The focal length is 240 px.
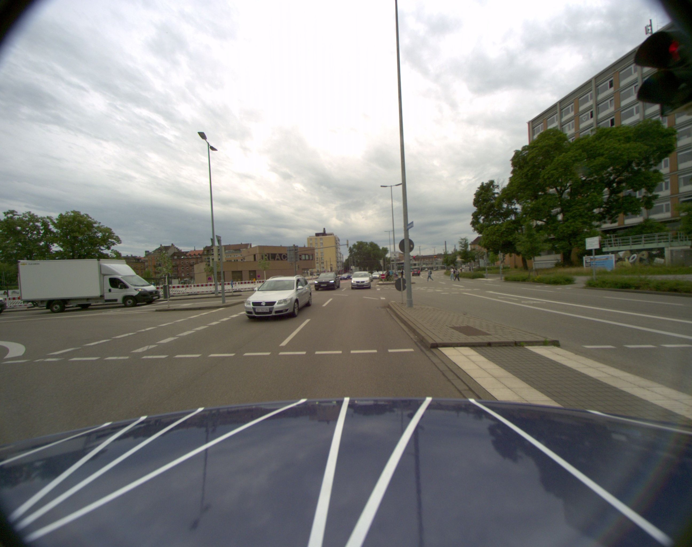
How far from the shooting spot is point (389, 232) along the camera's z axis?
64735 mm

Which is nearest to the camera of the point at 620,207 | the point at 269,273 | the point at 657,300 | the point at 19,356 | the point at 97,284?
the point at 19,356

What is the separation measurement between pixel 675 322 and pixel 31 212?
319ft

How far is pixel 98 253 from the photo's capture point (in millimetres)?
61835

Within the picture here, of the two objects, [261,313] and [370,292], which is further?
[370,292]

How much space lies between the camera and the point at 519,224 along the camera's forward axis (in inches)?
1399

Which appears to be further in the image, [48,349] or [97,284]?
[97,284]

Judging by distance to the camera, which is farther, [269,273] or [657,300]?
[269,273]

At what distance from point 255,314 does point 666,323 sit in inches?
493

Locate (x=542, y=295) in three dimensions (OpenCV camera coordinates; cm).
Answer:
(1185, 118, 1478)

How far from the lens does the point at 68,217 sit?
57858 millimetres

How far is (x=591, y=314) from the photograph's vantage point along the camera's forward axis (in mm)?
8670

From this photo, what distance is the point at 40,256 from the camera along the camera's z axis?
5713 centimetres

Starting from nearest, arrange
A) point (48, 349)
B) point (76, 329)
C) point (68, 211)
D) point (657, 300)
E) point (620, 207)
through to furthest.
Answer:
point (48, 349), point (76, 329), point (657, 300), point (620, 207), point (68, 211)

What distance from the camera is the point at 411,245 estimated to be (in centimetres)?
962

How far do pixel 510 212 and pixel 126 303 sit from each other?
4676 cm

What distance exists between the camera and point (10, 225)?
53219 millimetres

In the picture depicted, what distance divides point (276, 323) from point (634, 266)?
3251 cm

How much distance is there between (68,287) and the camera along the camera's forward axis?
49.4 ft

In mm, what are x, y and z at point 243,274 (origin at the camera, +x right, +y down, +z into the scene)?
(-18918, -285, 44112)

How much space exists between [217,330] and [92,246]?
80.0 meters

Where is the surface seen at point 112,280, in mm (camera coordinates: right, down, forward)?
(-15541, 298, 16096)

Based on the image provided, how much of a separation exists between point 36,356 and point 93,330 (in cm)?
414
